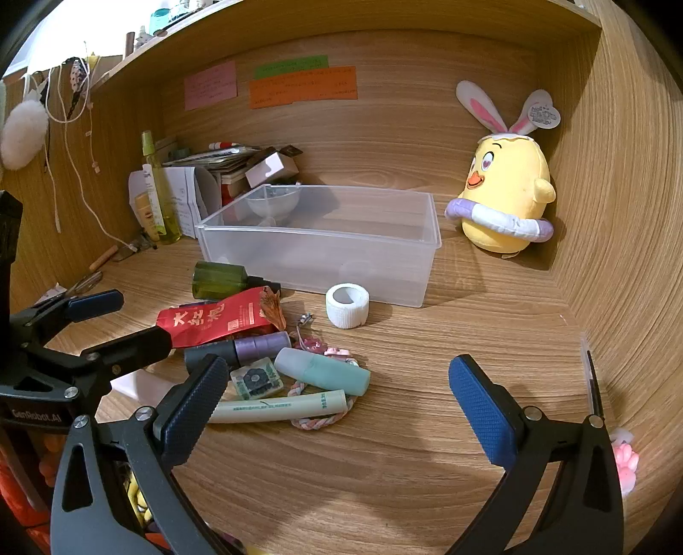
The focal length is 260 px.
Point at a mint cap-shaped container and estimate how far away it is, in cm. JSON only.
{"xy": [322, 371], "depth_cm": 17.8}
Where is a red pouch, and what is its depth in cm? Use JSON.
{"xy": [214, 322], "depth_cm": 22.2}
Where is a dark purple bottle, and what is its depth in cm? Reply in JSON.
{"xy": [243, 348], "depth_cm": 19.2}
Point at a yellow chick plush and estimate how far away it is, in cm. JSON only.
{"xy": [506, 200], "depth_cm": 26.1}
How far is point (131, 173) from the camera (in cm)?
39.2
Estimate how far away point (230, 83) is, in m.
0.383
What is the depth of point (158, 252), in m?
0.394
